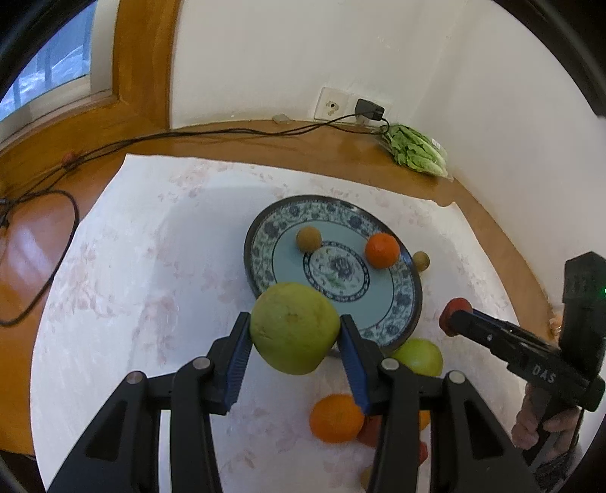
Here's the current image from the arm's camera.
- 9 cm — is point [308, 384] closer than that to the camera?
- No.
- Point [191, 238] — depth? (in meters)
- About 0.198 m.
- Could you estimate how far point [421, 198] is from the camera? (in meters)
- About 0.373 m.
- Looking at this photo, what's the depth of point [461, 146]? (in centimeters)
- About 52.2 cm.
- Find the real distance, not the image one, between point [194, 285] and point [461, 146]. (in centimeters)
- About 78.9 cm.
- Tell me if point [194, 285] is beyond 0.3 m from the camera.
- No.
